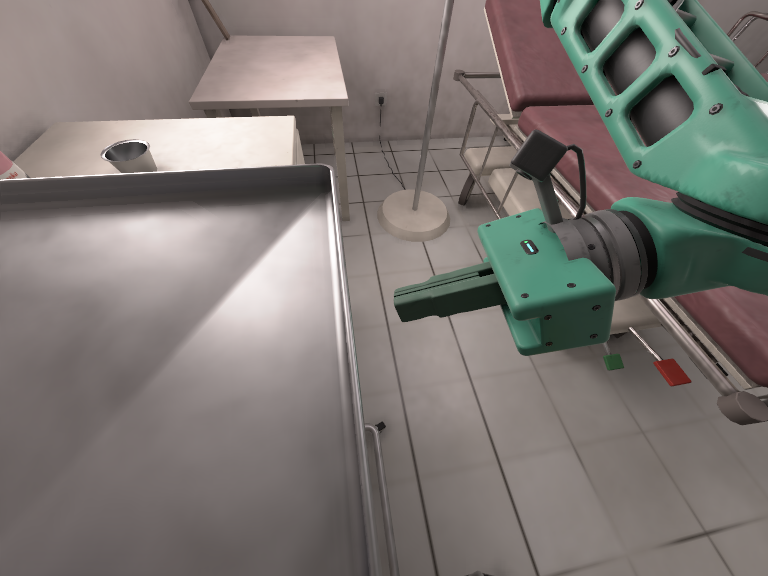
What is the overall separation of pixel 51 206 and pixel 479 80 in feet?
8.237

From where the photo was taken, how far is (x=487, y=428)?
1041 mm

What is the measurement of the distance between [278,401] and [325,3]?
7.262 ft

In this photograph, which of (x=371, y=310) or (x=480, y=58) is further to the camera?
(x=480, y=58)

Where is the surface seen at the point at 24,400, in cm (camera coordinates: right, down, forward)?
(-12.4, 3.9, 9.6)

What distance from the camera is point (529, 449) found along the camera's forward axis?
1.007 metres

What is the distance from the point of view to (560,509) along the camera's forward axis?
91.0 cm

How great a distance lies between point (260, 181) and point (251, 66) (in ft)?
5.101

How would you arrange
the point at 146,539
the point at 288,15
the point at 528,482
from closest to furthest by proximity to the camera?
the point at 146,539 < the point at 528,482 < the point at 288,15

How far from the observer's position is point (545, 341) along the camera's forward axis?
0.562ft

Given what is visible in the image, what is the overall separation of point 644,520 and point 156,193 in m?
1.478

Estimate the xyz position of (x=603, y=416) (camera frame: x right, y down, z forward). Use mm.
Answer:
(863, 505, 1084)

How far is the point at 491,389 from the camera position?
3.693ft

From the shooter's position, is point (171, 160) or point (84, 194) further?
point (171, 160)

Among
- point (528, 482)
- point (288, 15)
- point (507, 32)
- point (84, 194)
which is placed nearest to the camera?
point (84, 194)

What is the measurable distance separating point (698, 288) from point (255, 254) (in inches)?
10.35

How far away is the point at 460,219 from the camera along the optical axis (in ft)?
5.654

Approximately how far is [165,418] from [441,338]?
1215 mm

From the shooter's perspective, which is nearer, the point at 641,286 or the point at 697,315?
the point at 641,286

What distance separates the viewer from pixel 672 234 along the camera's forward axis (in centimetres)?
15.5

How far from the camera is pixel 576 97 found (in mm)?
1182

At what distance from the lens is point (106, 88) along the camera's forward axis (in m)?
0.847

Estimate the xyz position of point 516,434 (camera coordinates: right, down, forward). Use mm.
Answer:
(496, 549, 1033)
